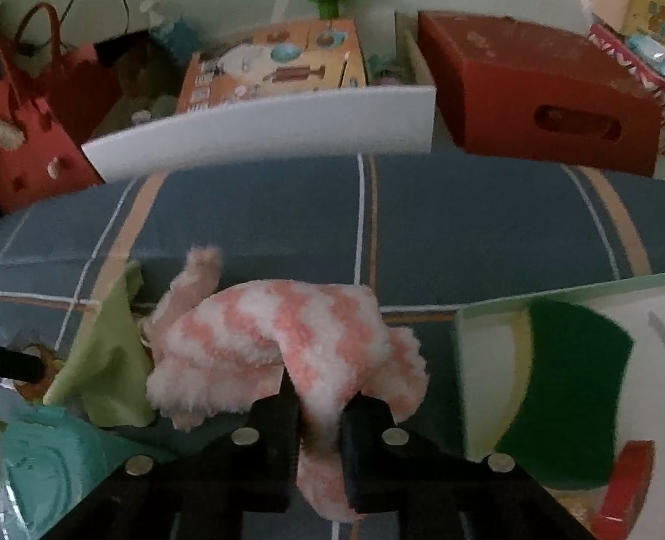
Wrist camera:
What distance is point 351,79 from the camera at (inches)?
13.3 inches.

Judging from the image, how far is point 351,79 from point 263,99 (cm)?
10.5 centimeters.

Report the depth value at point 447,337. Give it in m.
0.194 meters.

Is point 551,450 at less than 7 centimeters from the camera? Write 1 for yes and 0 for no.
0

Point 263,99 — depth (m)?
0.299 meters.

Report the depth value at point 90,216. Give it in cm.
30.0 centimeters.

